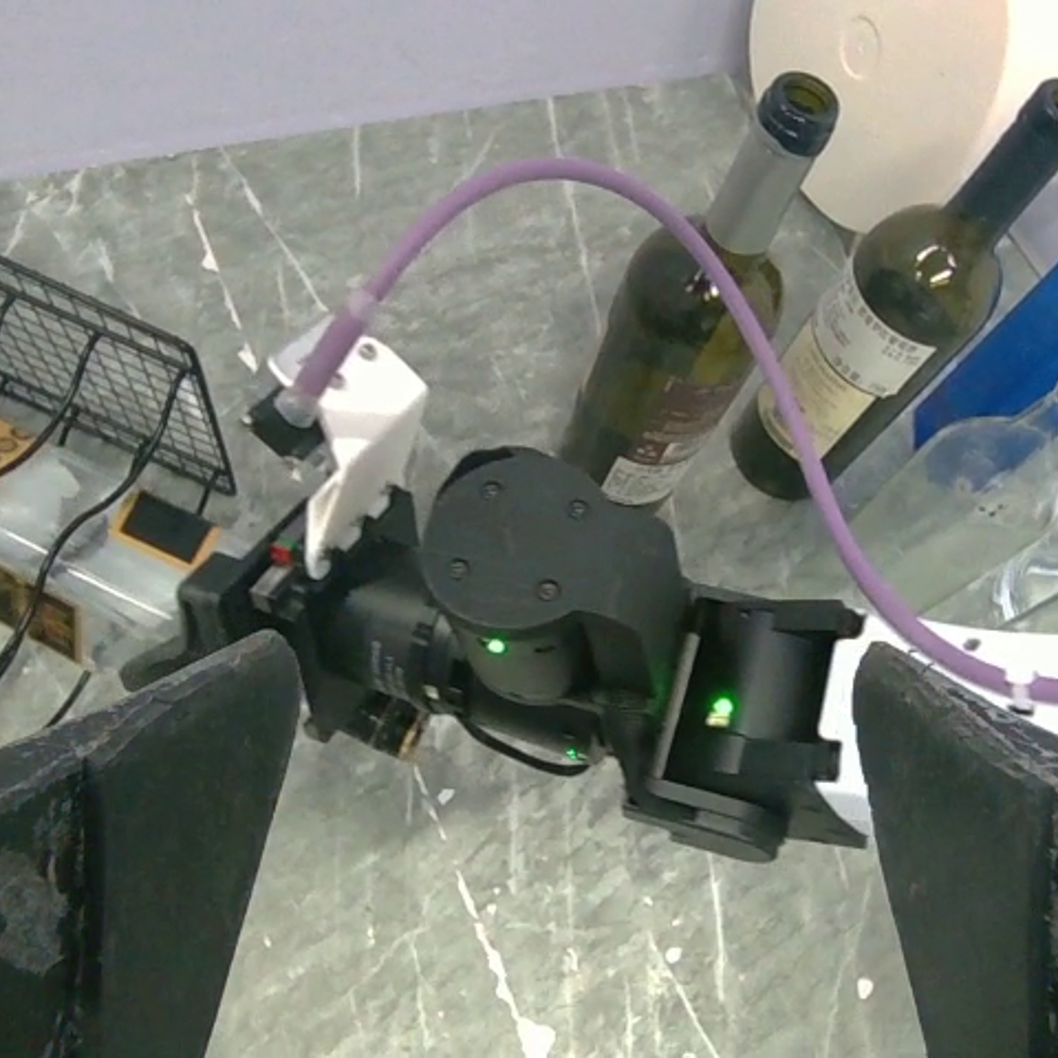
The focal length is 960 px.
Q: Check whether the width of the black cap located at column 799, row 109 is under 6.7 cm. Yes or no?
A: yes
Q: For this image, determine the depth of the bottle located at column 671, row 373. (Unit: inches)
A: About 17.2 in from the camera.
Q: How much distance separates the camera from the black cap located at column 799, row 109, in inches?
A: That's 13.3 in.
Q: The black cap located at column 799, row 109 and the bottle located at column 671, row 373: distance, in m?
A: ~0.132 m
